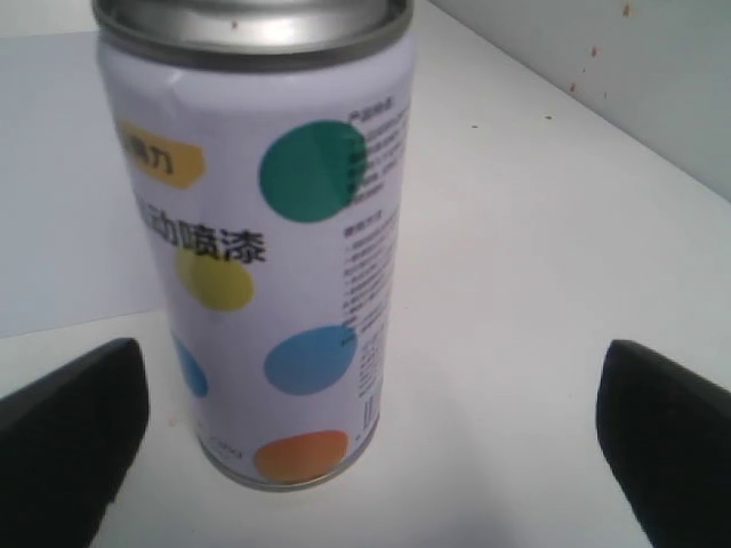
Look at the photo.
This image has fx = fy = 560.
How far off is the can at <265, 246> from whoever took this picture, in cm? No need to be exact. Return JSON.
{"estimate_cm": 10}
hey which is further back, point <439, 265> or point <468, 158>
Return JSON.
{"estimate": "point <468, 158>"}
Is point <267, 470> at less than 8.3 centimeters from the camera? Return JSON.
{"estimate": false}
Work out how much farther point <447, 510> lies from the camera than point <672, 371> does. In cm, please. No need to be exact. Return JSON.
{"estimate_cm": 8}
